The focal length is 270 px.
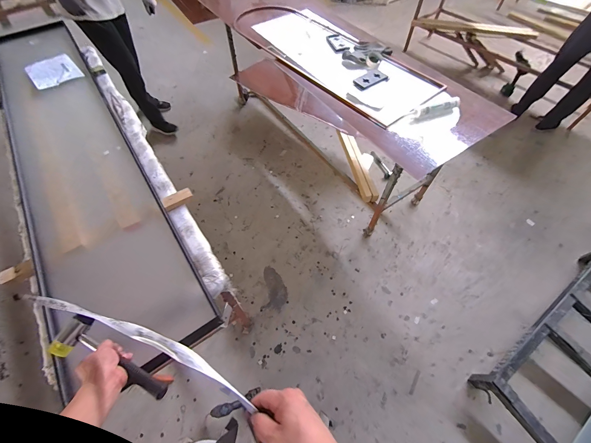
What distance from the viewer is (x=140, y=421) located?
1.303 meters

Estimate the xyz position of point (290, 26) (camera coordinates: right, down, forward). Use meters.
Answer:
(-0.033, -1.325, 1.808)

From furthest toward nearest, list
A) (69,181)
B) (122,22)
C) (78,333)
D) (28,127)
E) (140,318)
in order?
(122,22)
(28,127)
(69,181)
(140,318)
(78,333)

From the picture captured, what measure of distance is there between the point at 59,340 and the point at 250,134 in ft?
7.145

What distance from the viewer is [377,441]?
1.259 meters

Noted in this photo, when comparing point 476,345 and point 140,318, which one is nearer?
point 140,318

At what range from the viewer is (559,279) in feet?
5.315

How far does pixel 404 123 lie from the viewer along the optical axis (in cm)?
127.1

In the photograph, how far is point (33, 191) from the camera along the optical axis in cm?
101.9

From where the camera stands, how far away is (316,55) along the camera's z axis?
1.610 m

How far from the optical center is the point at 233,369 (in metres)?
1.411

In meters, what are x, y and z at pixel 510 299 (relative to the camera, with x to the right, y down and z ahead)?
(1.374, 0.501, 1.708)

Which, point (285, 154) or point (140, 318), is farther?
point (285, 154)

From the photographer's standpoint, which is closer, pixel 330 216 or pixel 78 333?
pixel 78 333

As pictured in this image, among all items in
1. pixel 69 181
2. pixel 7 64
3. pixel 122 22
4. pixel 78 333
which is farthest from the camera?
pixel 122 22

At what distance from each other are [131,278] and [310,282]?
40.39 inches

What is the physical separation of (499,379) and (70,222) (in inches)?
74.72

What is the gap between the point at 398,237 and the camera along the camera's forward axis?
1863 mm

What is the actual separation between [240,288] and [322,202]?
872 millimetres

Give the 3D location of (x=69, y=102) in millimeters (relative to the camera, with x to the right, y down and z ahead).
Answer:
(-1080, -572, 1276)

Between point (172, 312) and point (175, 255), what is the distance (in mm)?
188

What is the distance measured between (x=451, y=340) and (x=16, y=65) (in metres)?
2.878

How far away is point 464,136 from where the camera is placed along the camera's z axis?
119.9 cm
